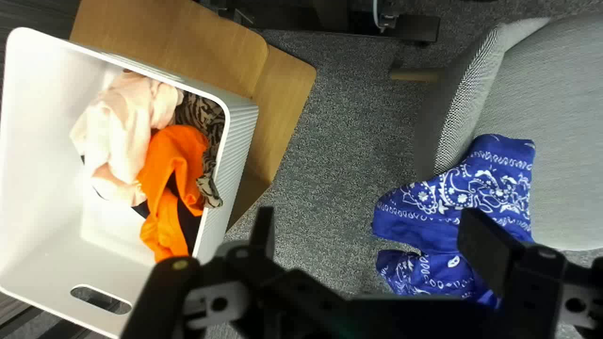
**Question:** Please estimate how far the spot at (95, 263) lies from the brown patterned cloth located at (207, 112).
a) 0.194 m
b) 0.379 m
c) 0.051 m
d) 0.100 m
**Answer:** b) 0.379 m

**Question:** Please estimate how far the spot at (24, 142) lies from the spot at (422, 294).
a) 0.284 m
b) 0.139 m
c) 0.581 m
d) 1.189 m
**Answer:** c) 0.581 m

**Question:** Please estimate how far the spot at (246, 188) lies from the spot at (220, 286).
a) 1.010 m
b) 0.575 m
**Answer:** a) 1.010 m

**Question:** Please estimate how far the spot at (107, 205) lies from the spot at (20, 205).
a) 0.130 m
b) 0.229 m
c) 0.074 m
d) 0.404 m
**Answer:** a) 0.130 m

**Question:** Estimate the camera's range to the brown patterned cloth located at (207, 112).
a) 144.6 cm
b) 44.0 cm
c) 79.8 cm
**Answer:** b) 44.0 cm

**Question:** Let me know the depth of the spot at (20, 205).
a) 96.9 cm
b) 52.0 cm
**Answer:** b) 52.0 cm

